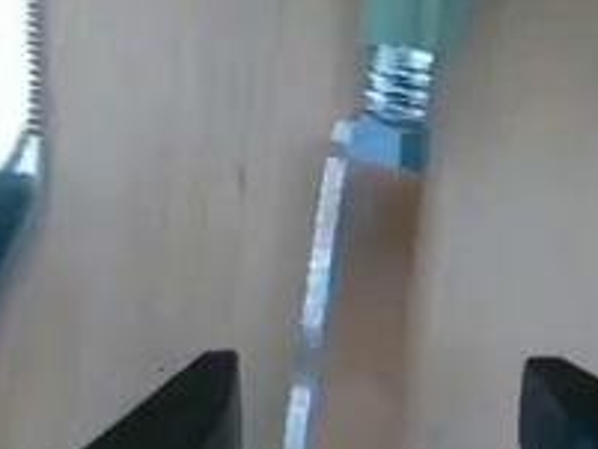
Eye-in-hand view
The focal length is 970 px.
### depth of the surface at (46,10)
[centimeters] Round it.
It's 13 cm away.

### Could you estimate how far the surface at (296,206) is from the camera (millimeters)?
Approximately 135 mm.

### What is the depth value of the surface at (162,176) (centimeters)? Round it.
Around 13 cm.

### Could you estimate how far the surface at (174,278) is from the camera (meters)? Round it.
It's about 0.13 m away.

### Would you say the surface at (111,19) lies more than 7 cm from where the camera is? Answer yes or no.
yes

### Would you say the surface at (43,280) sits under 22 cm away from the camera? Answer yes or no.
yes

